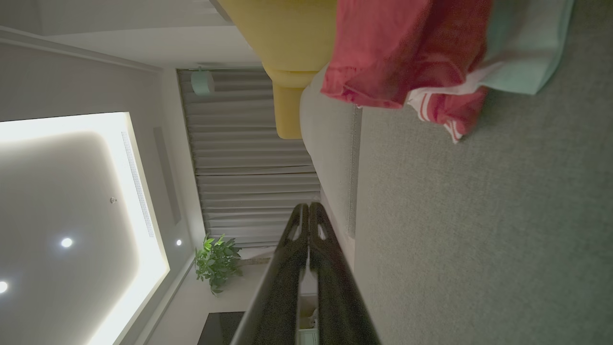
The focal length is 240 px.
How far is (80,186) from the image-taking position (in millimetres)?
2047

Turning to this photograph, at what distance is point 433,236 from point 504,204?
0.211 ft

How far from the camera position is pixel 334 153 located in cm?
70.2

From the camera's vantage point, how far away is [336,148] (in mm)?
673

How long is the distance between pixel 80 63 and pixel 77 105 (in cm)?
38.6

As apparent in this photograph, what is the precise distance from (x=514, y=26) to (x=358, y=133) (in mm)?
491

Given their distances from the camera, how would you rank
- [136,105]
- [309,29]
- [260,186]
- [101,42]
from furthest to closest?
[260,186], [136,105], [101,42], [309,29]

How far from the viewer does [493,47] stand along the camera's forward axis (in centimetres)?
11.0

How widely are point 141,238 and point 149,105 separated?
1.729 meters

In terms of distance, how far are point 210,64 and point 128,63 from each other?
0.910m

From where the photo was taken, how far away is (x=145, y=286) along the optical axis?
2819 mm

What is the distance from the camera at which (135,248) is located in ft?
9.009

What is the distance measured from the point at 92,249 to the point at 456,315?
2934mm

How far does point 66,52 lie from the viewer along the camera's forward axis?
1.769m

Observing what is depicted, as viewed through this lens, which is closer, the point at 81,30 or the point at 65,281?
the point at 81,30

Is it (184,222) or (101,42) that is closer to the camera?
(101,42)

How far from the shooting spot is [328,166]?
30.79 inches

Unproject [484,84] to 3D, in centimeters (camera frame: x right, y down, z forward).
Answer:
(8.7, -5.3, 11.4)

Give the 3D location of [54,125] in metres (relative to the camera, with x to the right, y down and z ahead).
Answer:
(-2.019, -0.533, 1.797)

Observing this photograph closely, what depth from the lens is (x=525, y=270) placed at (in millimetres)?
112

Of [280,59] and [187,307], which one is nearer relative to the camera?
[280,59]

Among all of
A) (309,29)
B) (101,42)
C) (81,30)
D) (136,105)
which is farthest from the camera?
(136,105)

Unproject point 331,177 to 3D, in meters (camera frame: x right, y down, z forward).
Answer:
(0.077, -0.045, 0.749)
